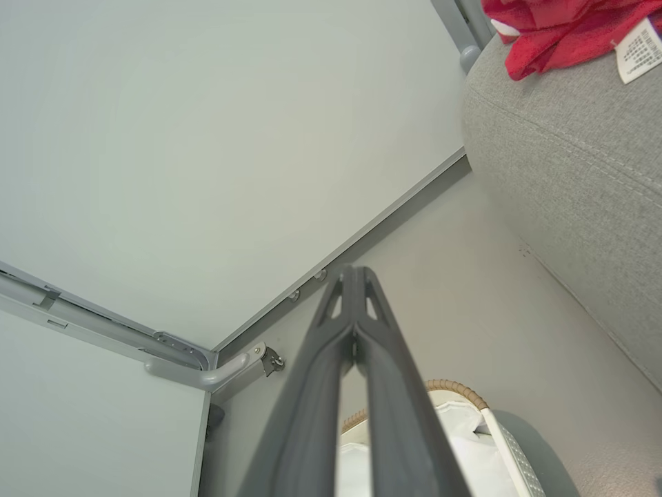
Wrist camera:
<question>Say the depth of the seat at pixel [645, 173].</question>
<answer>16.8 cm.</answer>
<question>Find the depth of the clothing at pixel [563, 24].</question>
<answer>21.1 cm.</answer>
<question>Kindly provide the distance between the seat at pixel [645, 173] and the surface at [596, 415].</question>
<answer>32.3 cm.</answer>
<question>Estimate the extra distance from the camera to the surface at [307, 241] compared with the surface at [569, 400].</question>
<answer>36.5 cm.</answer>
